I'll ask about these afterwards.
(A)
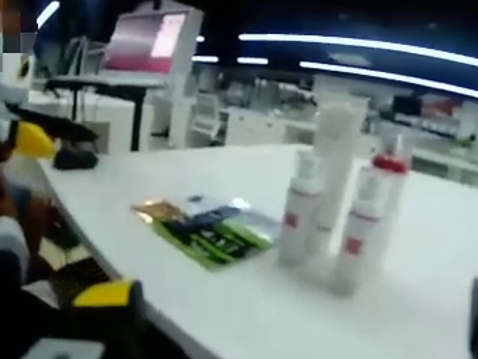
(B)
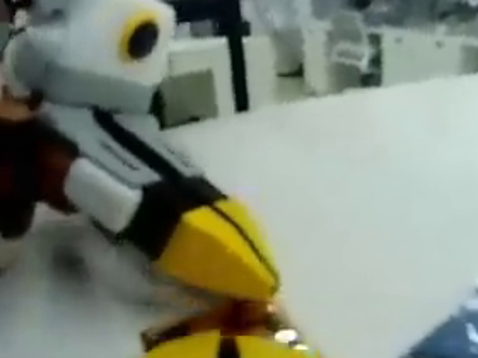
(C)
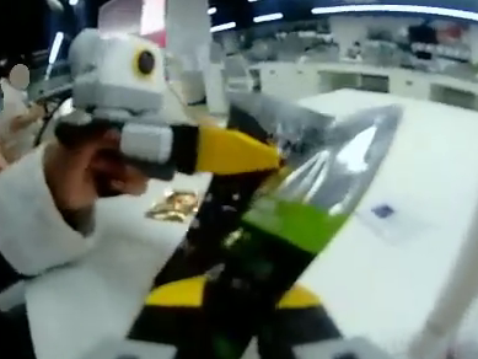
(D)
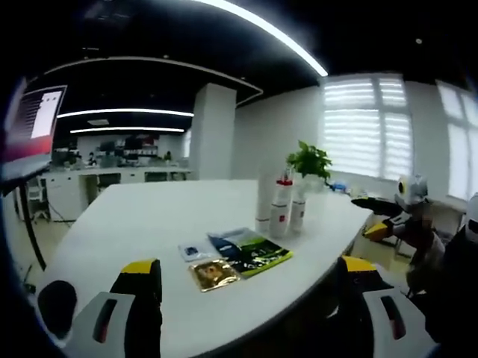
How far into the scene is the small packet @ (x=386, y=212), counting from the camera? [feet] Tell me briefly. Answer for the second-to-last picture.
Depth: 0.8 ft.
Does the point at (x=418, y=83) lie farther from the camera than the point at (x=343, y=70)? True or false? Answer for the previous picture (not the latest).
false
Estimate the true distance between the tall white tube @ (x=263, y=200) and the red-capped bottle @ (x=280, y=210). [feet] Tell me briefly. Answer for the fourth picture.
Around 0.2 ft, point to point.
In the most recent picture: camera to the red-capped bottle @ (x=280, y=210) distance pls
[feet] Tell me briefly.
About 1.1 ft from the camera.
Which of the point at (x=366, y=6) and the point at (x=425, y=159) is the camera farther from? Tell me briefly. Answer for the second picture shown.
Farther: the point at (x=366, y=6)
